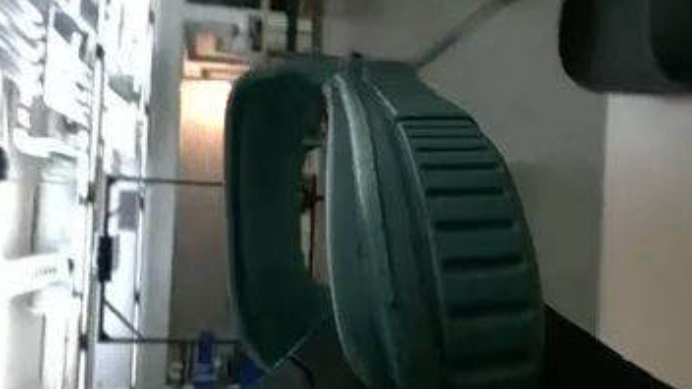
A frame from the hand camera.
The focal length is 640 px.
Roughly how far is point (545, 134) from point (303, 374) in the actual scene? ~102.7 inches
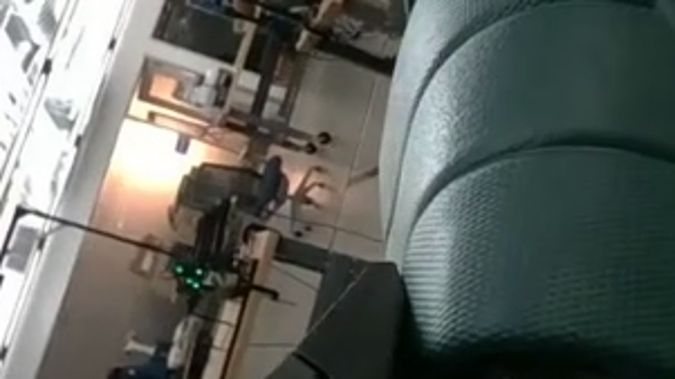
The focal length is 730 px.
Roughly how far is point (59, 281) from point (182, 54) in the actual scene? ~56.6 inches
